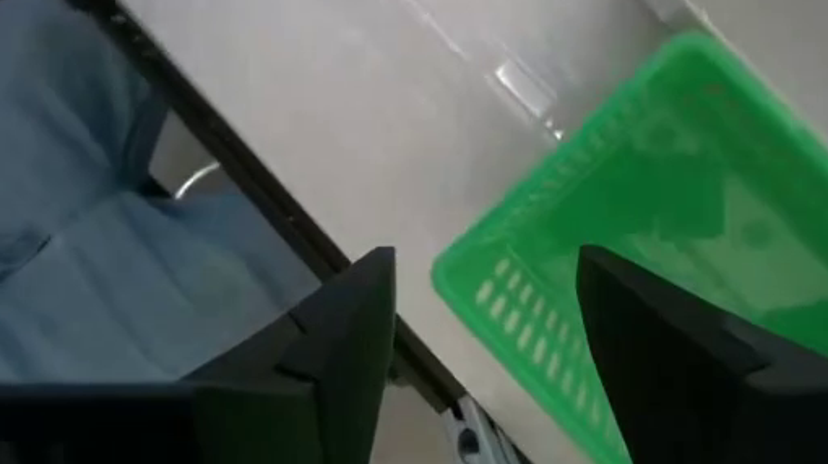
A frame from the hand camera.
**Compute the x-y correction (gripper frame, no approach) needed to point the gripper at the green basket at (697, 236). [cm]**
Go 8.6cm right and 3.4cm down.

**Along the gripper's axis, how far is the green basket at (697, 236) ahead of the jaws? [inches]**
3.7in from the fingertips.

